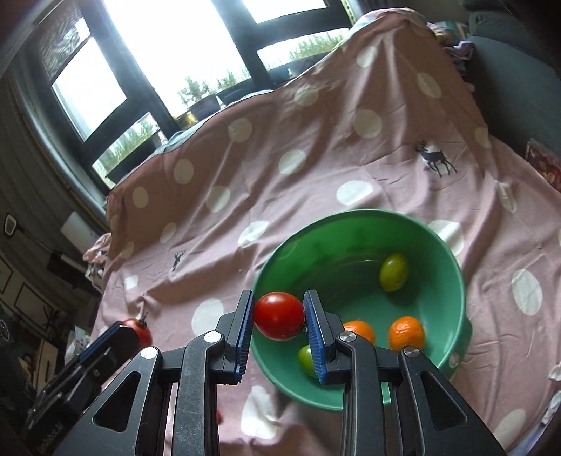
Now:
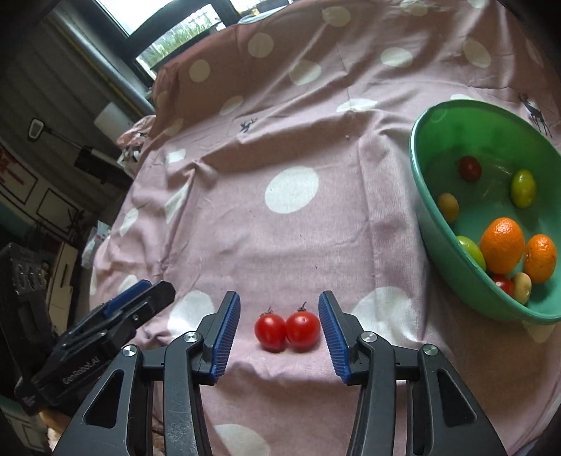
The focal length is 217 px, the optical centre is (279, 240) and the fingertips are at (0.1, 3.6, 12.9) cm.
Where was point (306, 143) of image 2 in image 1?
[214, 279]
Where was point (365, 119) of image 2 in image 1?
[251, 252]
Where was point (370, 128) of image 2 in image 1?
[253, 262]
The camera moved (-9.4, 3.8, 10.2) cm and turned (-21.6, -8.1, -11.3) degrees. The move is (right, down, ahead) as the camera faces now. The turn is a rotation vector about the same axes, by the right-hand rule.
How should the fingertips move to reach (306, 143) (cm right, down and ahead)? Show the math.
In image 1: (214, 279)
Lens distortion: too large to triangulate
Estimated depth ~ 26.0 cm
Right of the camera ~ 3.5 cm
Down from the camera ~ -12.7 cm
From the fingertips = (right, down, depth) - fingertips = (3.5, -12.7, 26.0) - (0.1, 3.6, 12.9) = (3.4, -16.3, 13.1) cm
Would closing now pinch that exact spot? no
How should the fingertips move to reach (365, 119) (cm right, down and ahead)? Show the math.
In image 1: (251, 252)
Lens distortion: too large to triangulate
Estimated depth ~ 22.0 cm
Right of the camera ~ 10.5 cm
Down from the camera ~ -14.9 cm
From the fingertips = (right, down, depth) - fingertips = (10.5, -14.9, 22.0) - (0.1, 3.6, 12.9) = (10.4, -18.5, 9.1) cm
Would closing now pinch that exact spot? no
